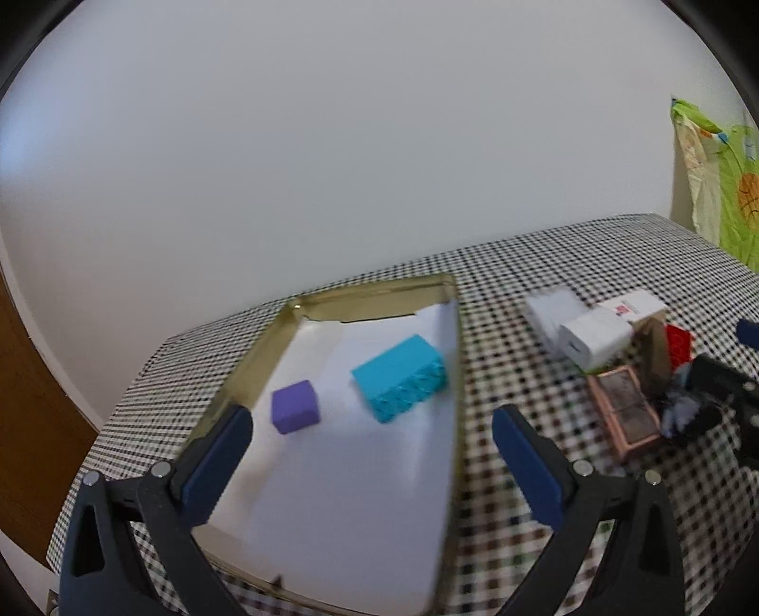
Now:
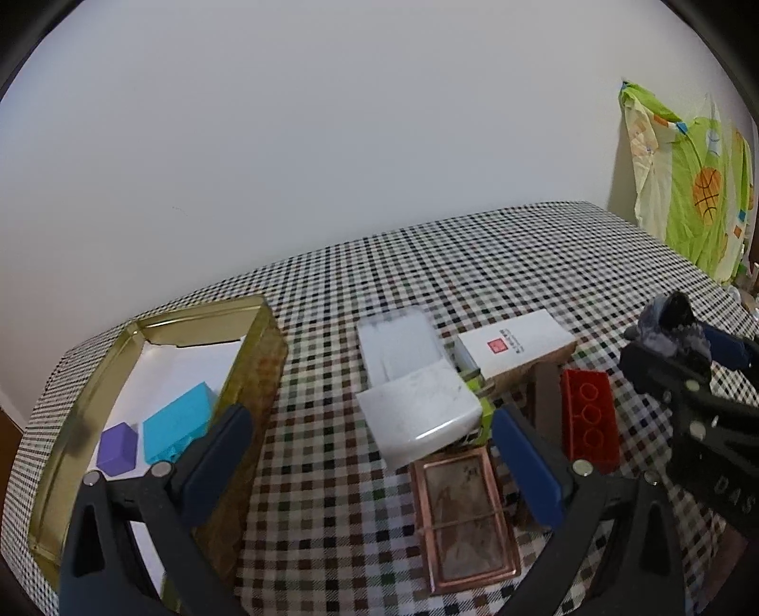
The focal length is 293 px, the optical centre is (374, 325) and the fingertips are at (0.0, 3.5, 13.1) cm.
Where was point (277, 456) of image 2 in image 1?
[482, 391]
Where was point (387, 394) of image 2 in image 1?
[580, 322]
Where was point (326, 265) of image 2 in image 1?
[464, 262]
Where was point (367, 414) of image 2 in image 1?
[575, 332]
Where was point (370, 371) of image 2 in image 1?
[543, 326]
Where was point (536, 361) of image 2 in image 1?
[649, 317]
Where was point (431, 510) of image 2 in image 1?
[610, 401]
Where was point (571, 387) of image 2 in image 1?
[668, 336]
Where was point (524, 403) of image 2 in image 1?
[639, 348]
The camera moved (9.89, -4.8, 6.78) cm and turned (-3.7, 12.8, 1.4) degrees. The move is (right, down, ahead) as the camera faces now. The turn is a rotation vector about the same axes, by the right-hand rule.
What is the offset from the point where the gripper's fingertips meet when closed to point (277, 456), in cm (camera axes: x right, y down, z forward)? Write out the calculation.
In image 1: (482, 391)
Lens distortion: too large to triangulate
Depth ≈ 16.8 cm
Right of the camera ≈ -6.3 cm
Down from the camera ≈ 8.4 cm
Offset = (right, down, depth) - fingertips = (-6.3, 8.4, 16.8) - (0.0, 3.5, 13.1) = (-6.3, 4.9, 3.7) cm
Would the fingertips close on that exact spot? no
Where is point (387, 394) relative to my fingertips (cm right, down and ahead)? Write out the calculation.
In image 1: (580, 322)
Lens distortion: too large to triangulate
Depth ≈ 13.2 cm
Right of the camera = (x - centre x) * depth / focal length = (387 - 374) * 13.2 / 293 = 0.6 cm
Down from the camera = (y - centre y) * depth / focal length = (394 - 325) * 13.2 / 293 = 3.1 cm
Offset = (right, down, depth) - fingertips = (0.6, 3.1, 13.2) - (0.0, 3.5, 13.1) = (0.6, -0.4, 0.1) cm
Would the fingertips close on that exact spot? yes
